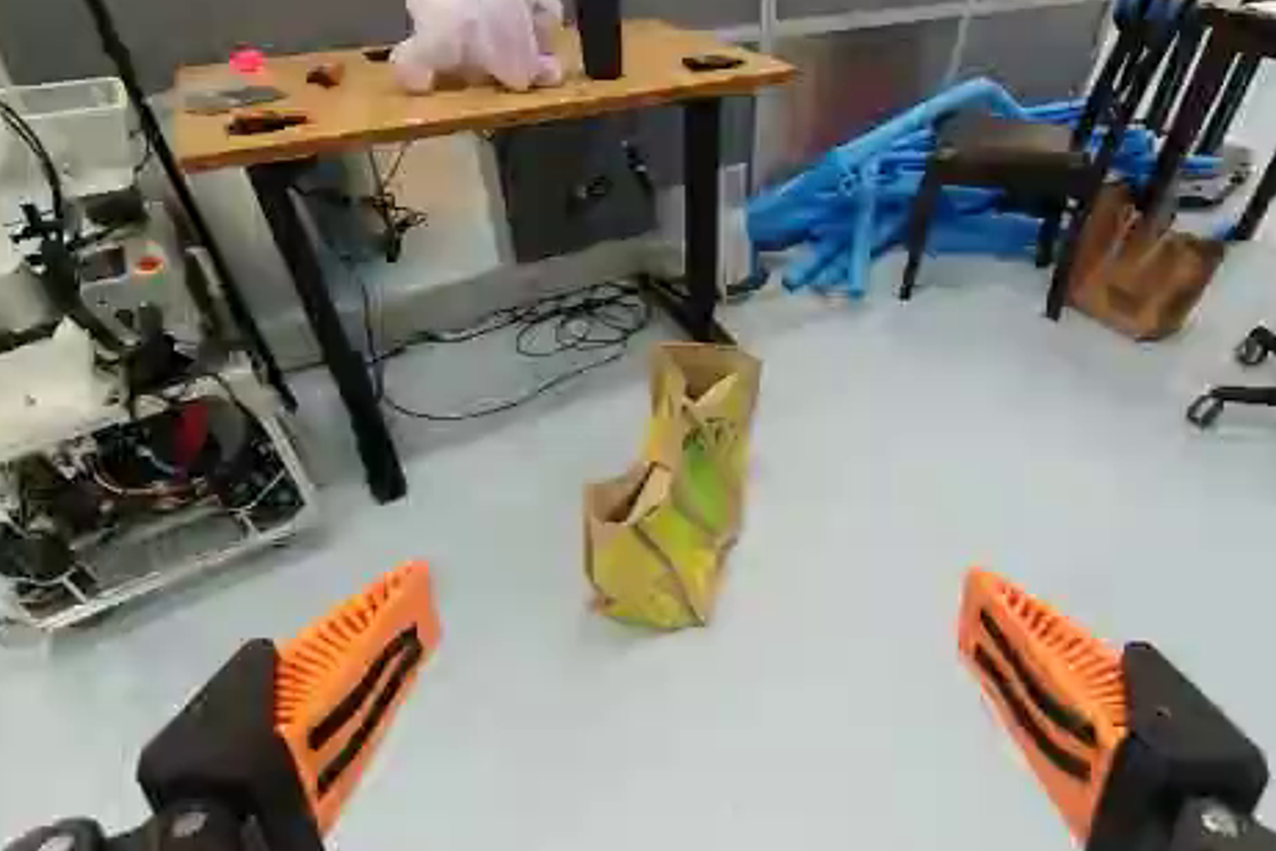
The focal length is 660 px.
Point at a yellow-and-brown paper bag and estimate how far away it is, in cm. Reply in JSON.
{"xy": [678, 495], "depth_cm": 107.7}
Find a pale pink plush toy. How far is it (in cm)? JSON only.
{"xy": [481, 34], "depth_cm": 107.2}
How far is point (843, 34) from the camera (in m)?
2.051
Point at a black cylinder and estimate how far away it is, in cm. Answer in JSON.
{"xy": [597, 23], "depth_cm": 111.9}
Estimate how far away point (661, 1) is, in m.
1.720
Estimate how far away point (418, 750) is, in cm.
97.1
